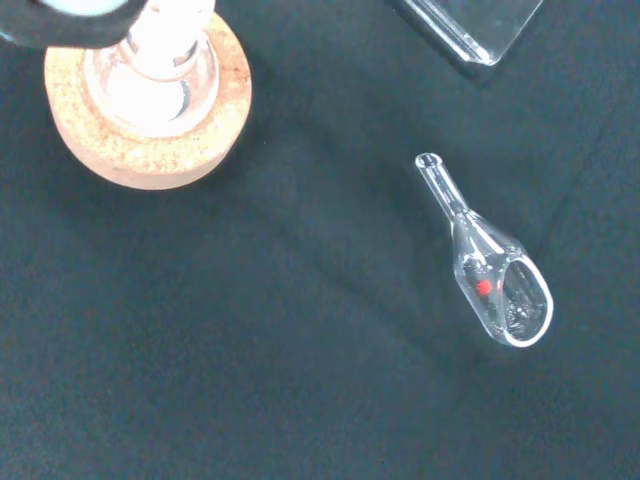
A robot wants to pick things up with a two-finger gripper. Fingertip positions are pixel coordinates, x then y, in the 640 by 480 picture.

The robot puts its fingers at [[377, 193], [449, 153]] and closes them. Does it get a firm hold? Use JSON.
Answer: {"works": false, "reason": "off_balance"}

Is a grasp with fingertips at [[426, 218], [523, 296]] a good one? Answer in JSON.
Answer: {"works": false, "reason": "finger_hits_object"}

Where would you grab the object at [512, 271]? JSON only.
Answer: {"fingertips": [[439, 276], [503, 223]]}

